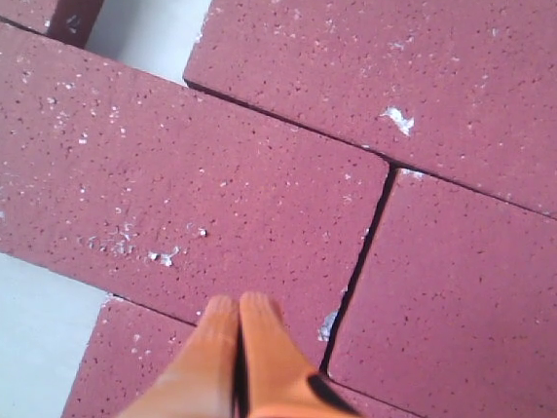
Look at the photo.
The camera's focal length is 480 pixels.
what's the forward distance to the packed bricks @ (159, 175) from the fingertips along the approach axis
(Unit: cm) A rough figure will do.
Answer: Still 15 cm.
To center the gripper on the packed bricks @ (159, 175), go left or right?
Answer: Left.
